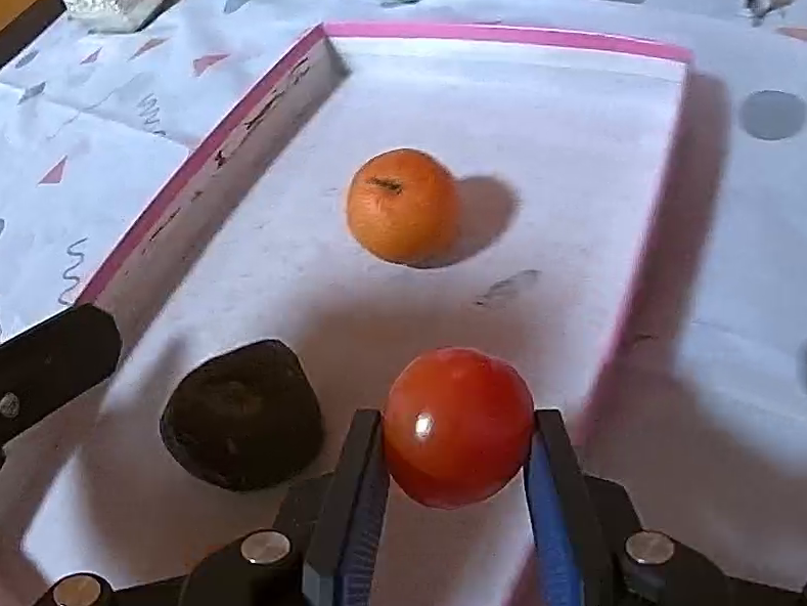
Question: Tell me how far it is between the pink-rimmed white tray seen at (510, 37) and the red tomato seen at (459, 428).
[A] 35.7 cm [B] 20.6 cm
Answer: B

Question: What does the red tomato seen at (459, 428) measure across?
[A] 1.5 cm [B] 2.7 cm
Answer: B

Question: What's the camera depth reading for the red tomato seen at (459, 428)?
[A] 6.6 cm [B] 10.8 cm
Answer: B

Question: Give the depth of the dark round fruit seen at (244, 416) relative to the camera.
[A] 8.6 cm [B] 17.0 cm
Answer: B

